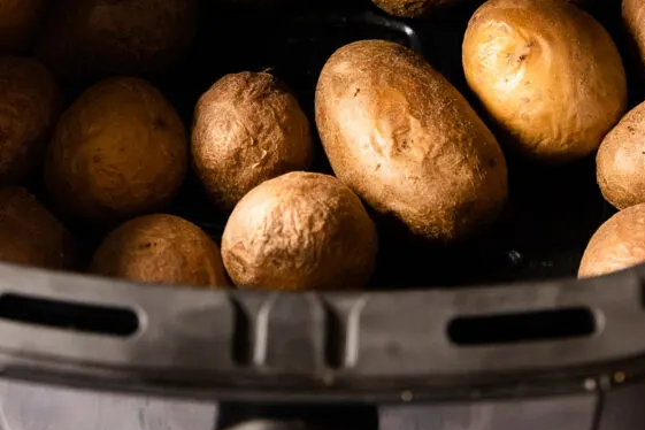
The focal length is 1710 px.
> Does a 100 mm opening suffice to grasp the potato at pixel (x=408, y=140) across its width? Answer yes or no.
Yes.
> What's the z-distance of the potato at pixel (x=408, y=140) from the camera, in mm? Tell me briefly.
Relative to the camera, the potato at pixel (x=408, y=140) sits at a depth of 548 mm.
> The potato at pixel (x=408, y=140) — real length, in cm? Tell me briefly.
Measured along its longest side, the potato at pixel (x=408, y=140) is about 7.3 cm.
